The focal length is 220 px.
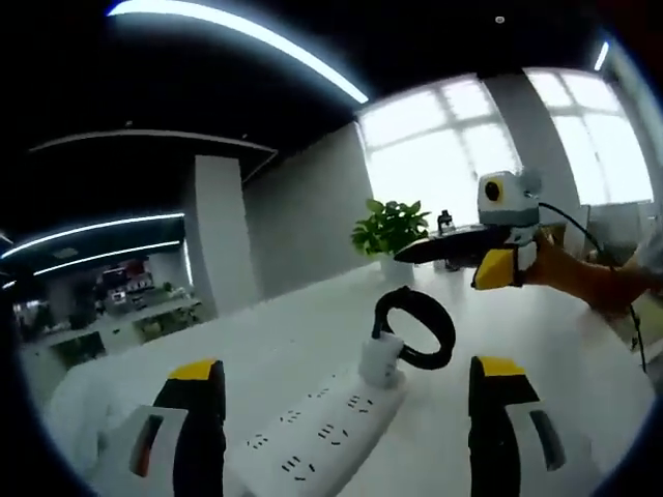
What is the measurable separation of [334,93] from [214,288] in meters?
2.73

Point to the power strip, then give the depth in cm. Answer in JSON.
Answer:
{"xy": [316, 440], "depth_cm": 13.3}

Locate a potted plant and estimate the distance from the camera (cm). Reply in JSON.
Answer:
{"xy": [391, 230], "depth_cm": 86.8}

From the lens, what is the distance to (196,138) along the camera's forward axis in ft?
6.43

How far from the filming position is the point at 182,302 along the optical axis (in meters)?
2.10

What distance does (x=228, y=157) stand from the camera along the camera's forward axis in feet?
8.49

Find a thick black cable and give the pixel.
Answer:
(414, 329)

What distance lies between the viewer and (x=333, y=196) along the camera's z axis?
8.910ft

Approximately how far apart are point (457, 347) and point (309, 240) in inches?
111.55

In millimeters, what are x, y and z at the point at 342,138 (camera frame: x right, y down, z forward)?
(7, -1593, 2525)

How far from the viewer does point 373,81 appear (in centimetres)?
189.0

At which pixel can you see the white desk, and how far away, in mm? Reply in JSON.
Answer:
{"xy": [311, 321], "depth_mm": 577}

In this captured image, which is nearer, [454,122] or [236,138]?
[454,122]

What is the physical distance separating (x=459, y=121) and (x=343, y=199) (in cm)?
169.7

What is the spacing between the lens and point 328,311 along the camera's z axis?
25.46 inches

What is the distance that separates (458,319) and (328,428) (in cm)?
32.7

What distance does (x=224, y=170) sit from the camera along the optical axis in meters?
2.53

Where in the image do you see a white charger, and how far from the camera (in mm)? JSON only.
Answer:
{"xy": [379, 359], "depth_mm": 197}

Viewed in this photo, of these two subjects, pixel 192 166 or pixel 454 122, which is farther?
pixel 192 166

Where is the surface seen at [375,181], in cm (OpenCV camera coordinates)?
(39.2, -92.7, 241.8)

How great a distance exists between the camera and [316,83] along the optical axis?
1.84 m

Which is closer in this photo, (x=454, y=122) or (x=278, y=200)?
(x=454, y=122)
